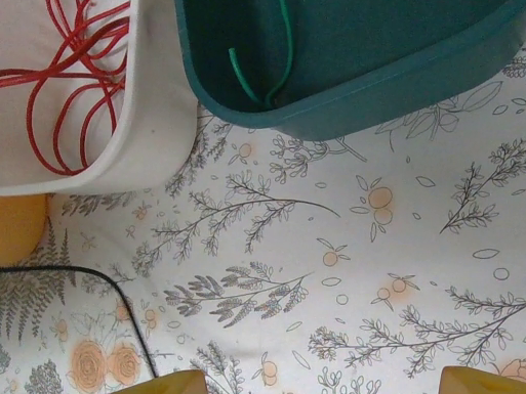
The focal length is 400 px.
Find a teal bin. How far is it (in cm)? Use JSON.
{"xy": [382, 54], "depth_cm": 21.2}
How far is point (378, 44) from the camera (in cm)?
21.3
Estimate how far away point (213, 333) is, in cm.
24.9
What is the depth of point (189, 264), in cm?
26.2
